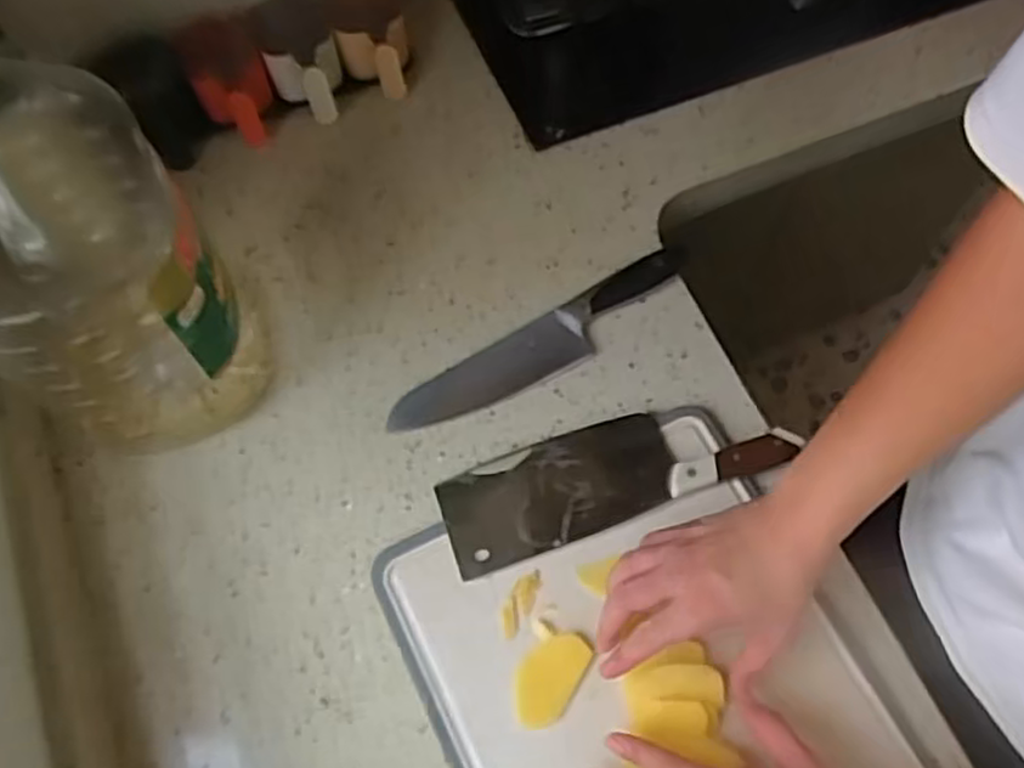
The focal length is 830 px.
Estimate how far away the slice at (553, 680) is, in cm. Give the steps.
Edge pixels: (576, 632), (524, 727)
Physical size across the view ~ 7.5 cm
Size in the image = sqrt((576 - 524)**2 + (727 - 632)**2) = 108 px
Distance from the camera = focal length * physical size / size in the image = 830 * 7.5 / 108 = 57.6 cm
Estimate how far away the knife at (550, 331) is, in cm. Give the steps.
Edge pixels: (387, 431), (681, 262)
Physical size across the view ~ 28.2 cm
Size in the image = sqrt((681 - 387)**2 + (431 - 262)**2) = 339 px
Distance from the camera = focal length * physical size / size in the image = 830 * 28.2 / 339 = 69.0 cm
